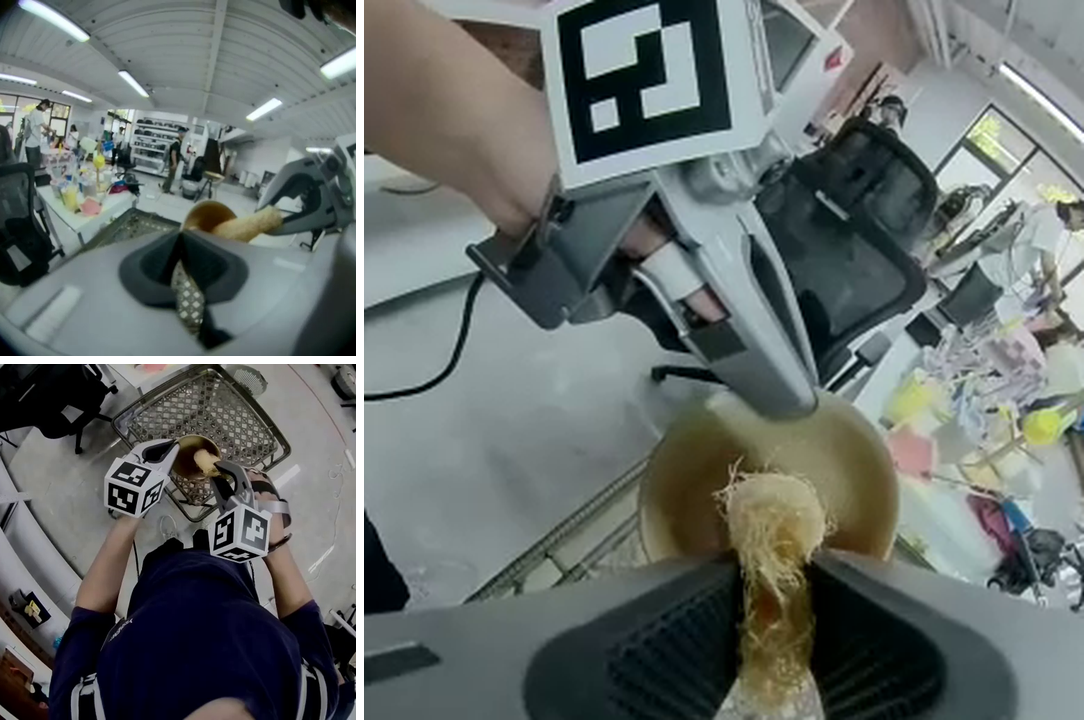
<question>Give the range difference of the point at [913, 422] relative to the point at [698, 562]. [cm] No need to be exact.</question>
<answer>Estimated 57 cm.</answer>
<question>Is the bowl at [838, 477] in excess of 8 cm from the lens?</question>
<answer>yes</answer>
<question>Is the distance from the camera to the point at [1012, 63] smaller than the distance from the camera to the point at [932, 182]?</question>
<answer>no</answer>
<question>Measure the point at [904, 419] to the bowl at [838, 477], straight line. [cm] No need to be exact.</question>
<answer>roughly 57 cm</answer>
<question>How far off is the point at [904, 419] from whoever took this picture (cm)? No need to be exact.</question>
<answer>The point at [904, 419] sits about 65 cm away.</answer>
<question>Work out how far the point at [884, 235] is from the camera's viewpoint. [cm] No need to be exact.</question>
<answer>67 cm from the camera.</answer>
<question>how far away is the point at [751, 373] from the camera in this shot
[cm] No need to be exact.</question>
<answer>16 cm, roughly.</answer>
